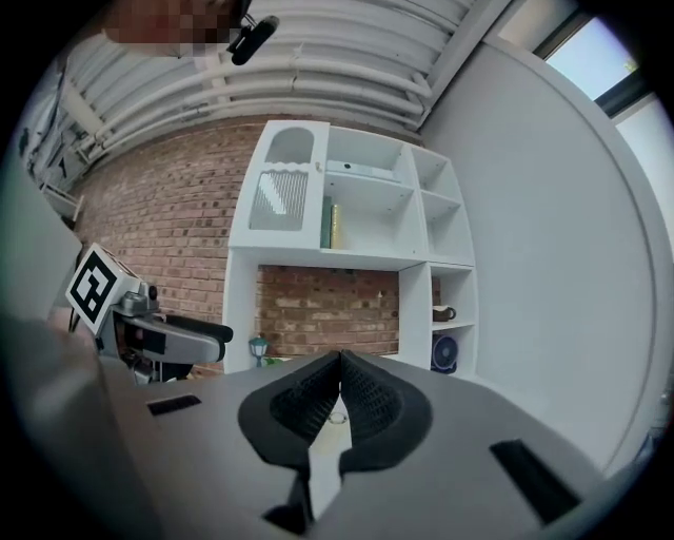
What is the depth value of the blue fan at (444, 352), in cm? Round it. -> roughly 59 centimeters
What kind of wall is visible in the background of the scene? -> The background shows a wall of reddish-brown brick.
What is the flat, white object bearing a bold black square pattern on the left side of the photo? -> A fiducial marker
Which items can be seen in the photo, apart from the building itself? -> A white shelving unit, books, a small lantern, a fan, a gripper and a patterned marker
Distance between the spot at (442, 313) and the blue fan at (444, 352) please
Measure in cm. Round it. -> roughly 18 centimeters
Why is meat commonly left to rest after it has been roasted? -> Resting allows the juices to redistribute, so that less liquid is lost when the meat is carved.
